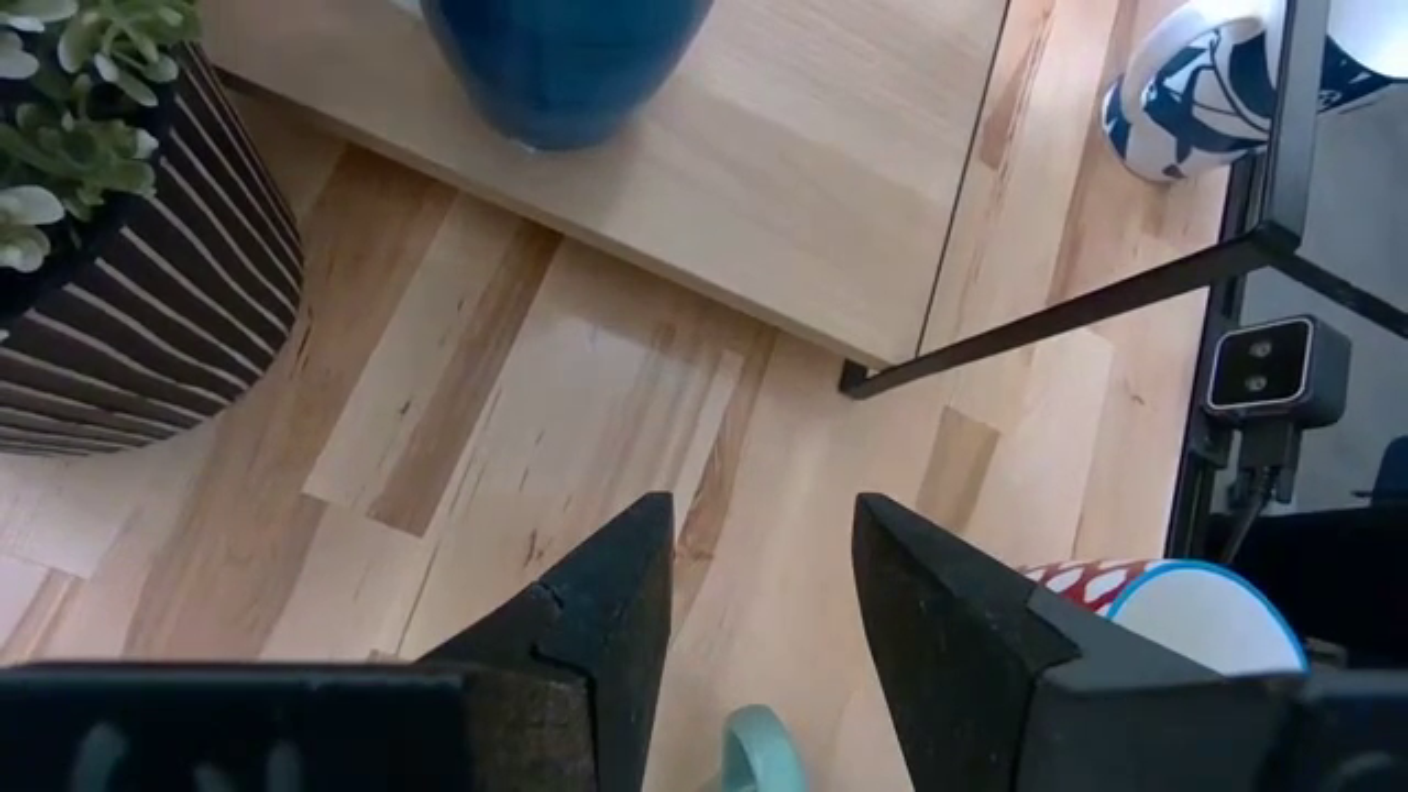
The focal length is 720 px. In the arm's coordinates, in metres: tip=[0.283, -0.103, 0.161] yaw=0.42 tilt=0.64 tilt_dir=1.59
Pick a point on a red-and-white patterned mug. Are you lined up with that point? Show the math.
Red-and-white patterned mug: at (1184, 603)
Where the gripper would land if lowered straight down: (612, 555)
Gap right in the image: about 0.162 m
Gap up in the image: about -0.018 m
Image right, in the arm's axes = (cos(yaw), sin(yaw)) = (cos(0.42), sin(0.42)) = (0.913, 0.408)
Image up, in the arm's axes = (-sin(yaw), cos(yaw)) = (-0.408, 0.913)
Move = gap right * image right + gap up * image up = 0.162 * (0.913, 0.408) + (-0.018) * (-0.408, 0.913) = (0.155, 0.050) m
Goal = tip + move = (0.283, -0.103) + (0.155, 0.050) = (0.438, -0.053) m
Length of the move = sqrt(0.155^2 + 0.050^2) = 0.163 m
Lined up (within 0.02 m)? 0.163 >= 0.02, so no
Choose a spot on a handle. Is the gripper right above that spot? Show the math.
Handle: at (1175, 31)
Where the gripper would land if lowered straight down: (612, 555)
Gap right in the image: about 0.249 m
Gap up in the image: about 0.239 m
Image right, in the arm's axes = (cos(yaw), sin(yaw)) = (cos(0.42), sin(0.42)) = (0.913, 0.408)
Image up, in the arm's axes = (-sin(yaw), cos(yaw)) = (-0.408, 0.913)
Move = gap right * image right + gap up * image up = 0.249 * (0.913, 0.408) + 0.239 * (-0.408, 0.913) = (0.130, 0.320) m
Goal = tip + move = (0.283, -0.103) + (0.130, 0.320) = (0.413, 0.217) m
Length of the move = sqrt(0.130^2 + 0.320^2) = 0.345 m
Lined up (within 0.02 m)? 0.345 >= 0.02, so no
